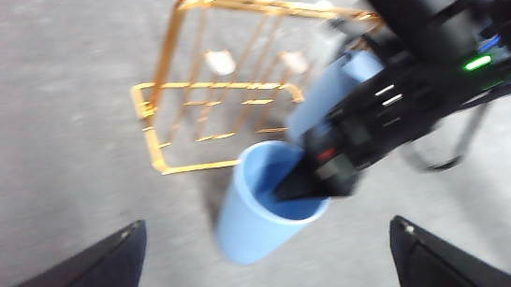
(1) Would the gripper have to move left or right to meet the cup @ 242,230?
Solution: I'd say left.
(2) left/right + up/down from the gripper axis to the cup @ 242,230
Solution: Go 2.2 centimetres to the left and 12.0 centimetres down.
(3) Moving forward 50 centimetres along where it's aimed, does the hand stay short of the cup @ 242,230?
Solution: no
